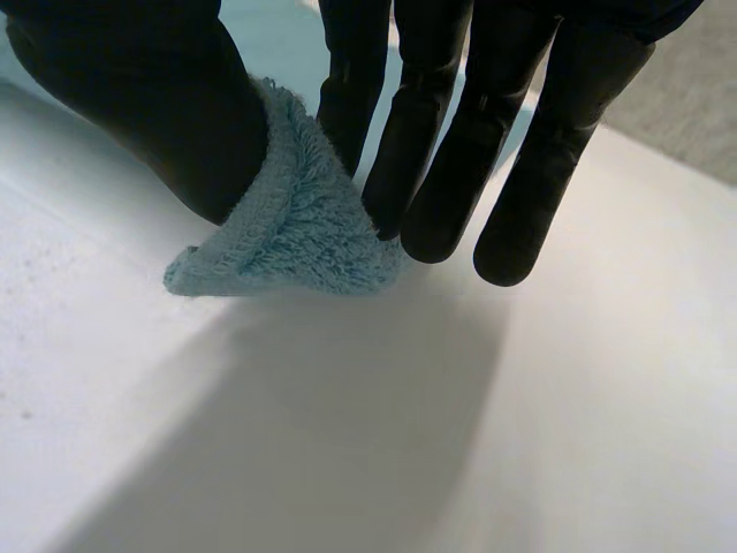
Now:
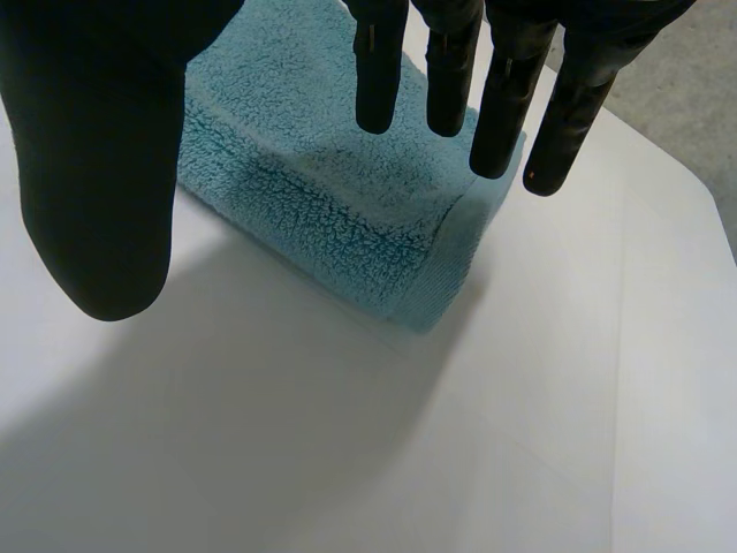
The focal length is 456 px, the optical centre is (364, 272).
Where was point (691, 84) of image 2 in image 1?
[726, 107]
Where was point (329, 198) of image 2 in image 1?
moved
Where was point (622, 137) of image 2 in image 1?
[664, 171]
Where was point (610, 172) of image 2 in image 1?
[670, 216]
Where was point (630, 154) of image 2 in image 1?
[680, 190]
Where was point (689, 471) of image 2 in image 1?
out of view
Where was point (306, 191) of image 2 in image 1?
moved
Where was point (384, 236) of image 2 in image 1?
moved
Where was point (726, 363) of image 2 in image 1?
out of view
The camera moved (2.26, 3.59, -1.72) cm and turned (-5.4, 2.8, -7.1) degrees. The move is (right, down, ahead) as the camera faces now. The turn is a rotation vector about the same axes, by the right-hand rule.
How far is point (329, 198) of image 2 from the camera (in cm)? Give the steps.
Match in image 1: it moved, so can't triangulate
Depth ≈ 15.7 cm
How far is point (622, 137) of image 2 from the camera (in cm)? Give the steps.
Match in image 1: (664, 171)
Lens distortion: small
With the camera's turn undone = (664, 171) rotated by (5.4, -2.8, 7.1) degrees = (652, 165)
Parallax in x = 652 - 622 = 30 px
Pixels from centre = 652 - 364 = 288 px
Depth = (focal length · move right - pixels from centre · move ahead) / parallax = (456 · 2.26 - 288 · (-1.72)) / 30 = (1030.56 - (-495.36)) / 30 = 1525.92 / 30 = 50.9 cm
